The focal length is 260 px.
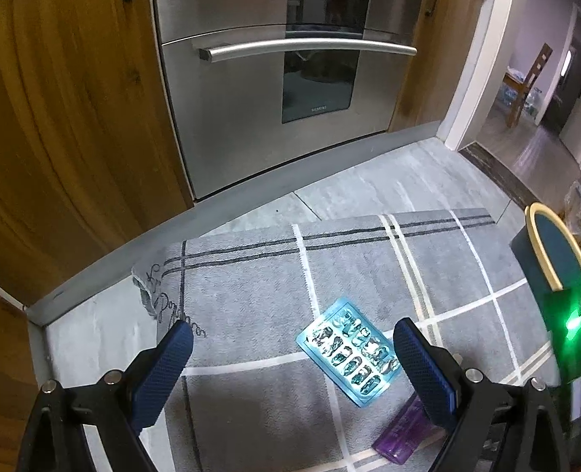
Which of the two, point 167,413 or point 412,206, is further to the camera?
point 412,206

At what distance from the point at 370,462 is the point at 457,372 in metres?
0.183

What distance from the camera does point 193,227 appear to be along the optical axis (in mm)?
542

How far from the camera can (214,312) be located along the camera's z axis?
239 millimetres

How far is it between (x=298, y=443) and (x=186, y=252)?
23.1cm

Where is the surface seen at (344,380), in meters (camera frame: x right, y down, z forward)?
(0.050, 0.131, 0.206)

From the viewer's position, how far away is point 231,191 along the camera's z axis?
54.3cm

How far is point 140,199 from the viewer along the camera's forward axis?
1.307ft

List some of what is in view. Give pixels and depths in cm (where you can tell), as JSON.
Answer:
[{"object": "blue blister pack", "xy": [350, 358], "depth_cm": 21.7}, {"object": "purple spray bottle", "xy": [405, 435], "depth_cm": 16.2}, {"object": "doorway", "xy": [547, 103]}, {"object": "grey checked rug", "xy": [252, 280], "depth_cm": 26.6}]

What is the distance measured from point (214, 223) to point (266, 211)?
0.131 metres

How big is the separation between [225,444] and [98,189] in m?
0.393

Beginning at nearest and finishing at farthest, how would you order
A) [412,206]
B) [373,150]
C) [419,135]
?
[412,206]
[373,150]
[419,135]

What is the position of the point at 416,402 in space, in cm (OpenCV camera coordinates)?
(11.8, 15.3, 18.5)

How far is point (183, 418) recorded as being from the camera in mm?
170

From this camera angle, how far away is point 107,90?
0.238 meters

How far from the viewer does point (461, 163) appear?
0.860 m

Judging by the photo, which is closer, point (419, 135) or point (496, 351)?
point (496, 351)

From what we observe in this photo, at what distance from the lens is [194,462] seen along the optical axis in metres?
0.147
